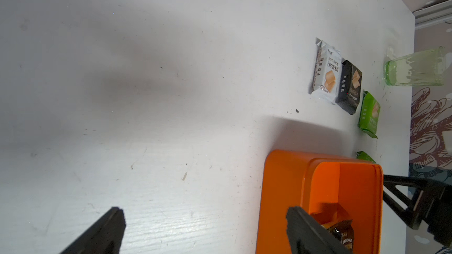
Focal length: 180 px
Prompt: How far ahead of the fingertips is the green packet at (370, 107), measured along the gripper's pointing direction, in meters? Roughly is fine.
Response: Roughly 0.25 m.

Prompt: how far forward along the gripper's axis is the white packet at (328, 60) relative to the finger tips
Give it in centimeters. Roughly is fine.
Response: Roughly 22 cm.

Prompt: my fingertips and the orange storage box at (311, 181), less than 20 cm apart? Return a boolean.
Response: True

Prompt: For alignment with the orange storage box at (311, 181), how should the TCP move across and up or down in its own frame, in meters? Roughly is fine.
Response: Right: 0.10 m; down: 0.04 m.

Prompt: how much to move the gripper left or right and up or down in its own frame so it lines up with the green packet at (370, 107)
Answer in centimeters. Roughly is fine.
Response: Right: 32 cm; down: 6 cm.

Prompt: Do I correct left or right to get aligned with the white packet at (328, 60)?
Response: Right.

